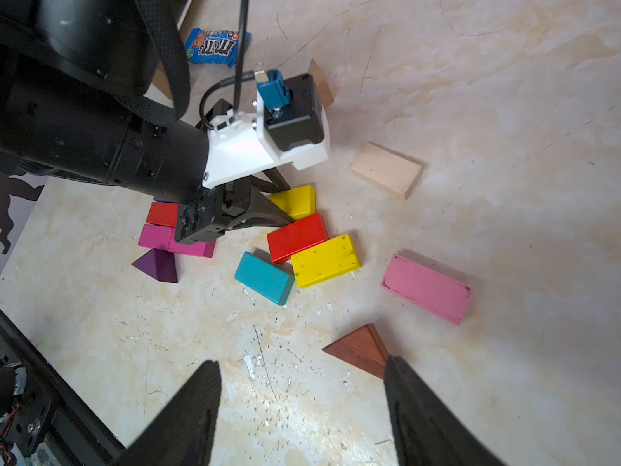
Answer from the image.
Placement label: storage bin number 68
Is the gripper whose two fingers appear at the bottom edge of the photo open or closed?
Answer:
It is open.
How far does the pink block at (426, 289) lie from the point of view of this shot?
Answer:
The depth is 8.4 in.
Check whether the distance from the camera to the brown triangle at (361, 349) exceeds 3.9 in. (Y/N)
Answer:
Y.
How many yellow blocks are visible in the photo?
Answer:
There are two yellow blocks visible.
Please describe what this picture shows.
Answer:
The picture shows a black robot arm with a white mount reaching over a pale marbled surface scattered with colourful and wooden blocks, with a blue M&M's packet nearby and dark gripper fingers in the foreground.
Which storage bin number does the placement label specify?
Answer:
Bin number 68.
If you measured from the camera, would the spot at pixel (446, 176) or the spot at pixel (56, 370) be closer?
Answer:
The spot at pixel (446, 176), I think.
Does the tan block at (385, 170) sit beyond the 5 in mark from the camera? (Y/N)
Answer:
Y.
